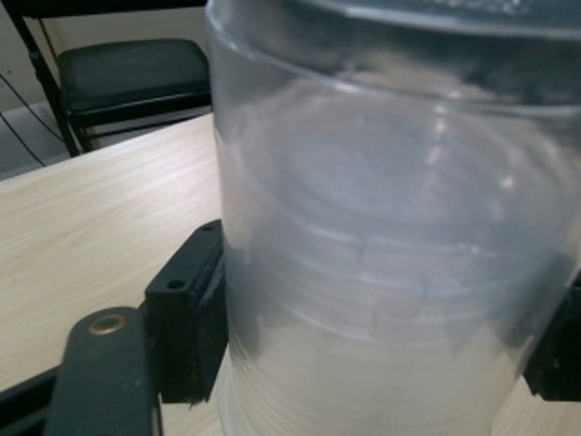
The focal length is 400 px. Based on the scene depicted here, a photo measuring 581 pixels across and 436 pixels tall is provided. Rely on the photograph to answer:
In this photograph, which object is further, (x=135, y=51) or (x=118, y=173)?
(x=135, y=51)

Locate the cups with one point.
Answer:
[398, 226]

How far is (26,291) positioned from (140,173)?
13.2cm

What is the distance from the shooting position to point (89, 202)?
0.327 m

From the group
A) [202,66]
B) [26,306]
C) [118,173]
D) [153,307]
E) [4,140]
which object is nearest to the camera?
[153,307]

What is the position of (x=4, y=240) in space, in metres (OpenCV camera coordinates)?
(-0.204, 0.016, 0.296)

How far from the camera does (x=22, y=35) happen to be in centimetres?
85.7

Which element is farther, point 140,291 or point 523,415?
point 140,291

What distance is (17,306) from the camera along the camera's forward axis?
0.255 meters

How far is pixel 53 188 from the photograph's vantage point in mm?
341

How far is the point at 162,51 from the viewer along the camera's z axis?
45.76 inches

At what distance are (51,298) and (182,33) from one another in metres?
1.321

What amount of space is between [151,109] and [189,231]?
79.8 cm

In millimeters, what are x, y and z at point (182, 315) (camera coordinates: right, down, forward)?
(-19, 17, 71)

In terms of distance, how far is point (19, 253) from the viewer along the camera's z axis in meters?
0.287

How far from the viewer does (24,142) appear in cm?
126.6

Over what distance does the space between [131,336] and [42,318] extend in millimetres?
226

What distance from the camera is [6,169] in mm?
1268
